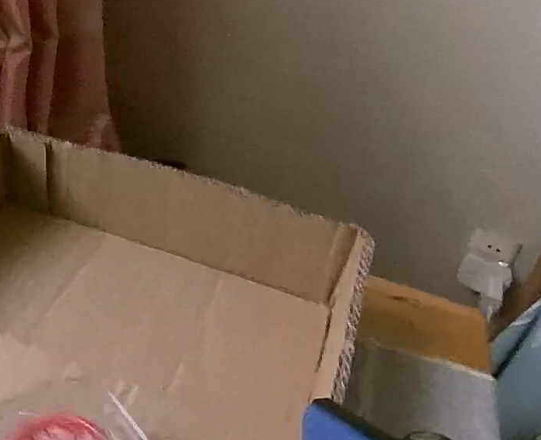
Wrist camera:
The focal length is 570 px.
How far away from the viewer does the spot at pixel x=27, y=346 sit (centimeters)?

Close to 28.8 centimeters.

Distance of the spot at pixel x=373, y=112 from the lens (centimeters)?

It's about 86.7 centimeters away.

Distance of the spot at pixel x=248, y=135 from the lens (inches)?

37.2 inches or so.

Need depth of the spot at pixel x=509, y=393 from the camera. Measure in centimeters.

The depth is 67.2 centimeters.

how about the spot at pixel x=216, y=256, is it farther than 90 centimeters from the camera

No

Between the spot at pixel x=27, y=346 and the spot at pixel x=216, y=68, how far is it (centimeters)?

Close to 68.4 centimeters.

